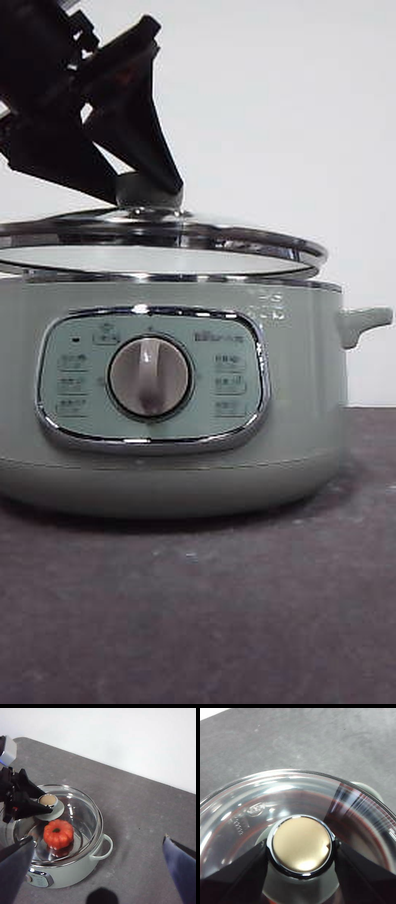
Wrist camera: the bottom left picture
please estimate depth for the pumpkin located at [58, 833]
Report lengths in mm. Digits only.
472
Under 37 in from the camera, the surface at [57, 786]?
yes
